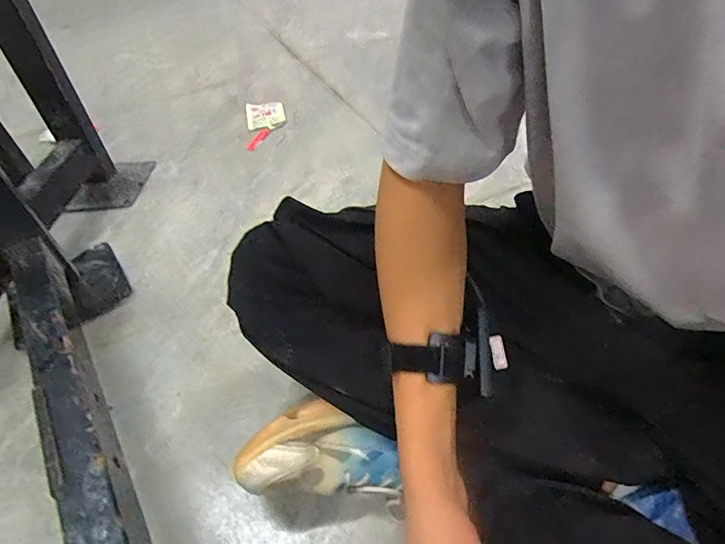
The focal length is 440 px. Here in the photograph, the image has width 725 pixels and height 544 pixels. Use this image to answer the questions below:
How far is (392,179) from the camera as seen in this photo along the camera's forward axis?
0.317 metres

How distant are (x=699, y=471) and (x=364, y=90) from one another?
1040 mm

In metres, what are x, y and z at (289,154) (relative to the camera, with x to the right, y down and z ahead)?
(-0.153, -0.248, 0.933)

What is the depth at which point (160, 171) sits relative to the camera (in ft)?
3.045

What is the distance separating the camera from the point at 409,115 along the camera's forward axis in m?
0.287

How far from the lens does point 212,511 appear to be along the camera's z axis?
453 millimetres

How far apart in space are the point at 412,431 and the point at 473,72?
9.03 inches

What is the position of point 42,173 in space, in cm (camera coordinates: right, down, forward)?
(-53.8, -16.5, 74.8)

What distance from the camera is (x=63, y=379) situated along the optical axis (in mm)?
431

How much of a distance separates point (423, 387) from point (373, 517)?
0.675 ft

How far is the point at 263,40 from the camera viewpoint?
57.32 inches

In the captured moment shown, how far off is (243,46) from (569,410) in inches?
57.26

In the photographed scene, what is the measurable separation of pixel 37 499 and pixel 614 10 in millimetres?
646

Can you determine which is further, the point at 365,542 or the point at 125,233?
the point at 125,233

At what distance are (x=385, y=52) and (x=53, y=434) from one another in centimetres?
119.3

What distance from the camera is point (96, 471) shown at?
363 mm

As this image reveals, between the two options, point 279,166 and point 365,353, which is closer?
point 365,353

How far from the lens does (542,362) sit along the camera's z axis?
0.440 meters

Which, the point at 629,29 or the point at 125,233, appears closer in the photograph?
the point at 629,29

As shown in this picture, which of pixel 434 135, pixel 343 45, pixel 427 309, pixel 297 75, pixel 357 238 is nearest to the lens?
pixel 434 135

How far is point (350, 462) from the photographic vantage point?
41.1 cm

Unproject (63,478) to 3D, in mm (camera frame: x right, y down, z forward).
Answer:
(-244, 169, 363)

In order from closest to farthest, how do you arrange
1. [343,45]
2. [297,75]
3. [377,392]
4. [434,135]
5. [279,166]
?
1. [434,135]
2. [377,392]
3. [279,166]
4. [297,75]
5. [343,45]
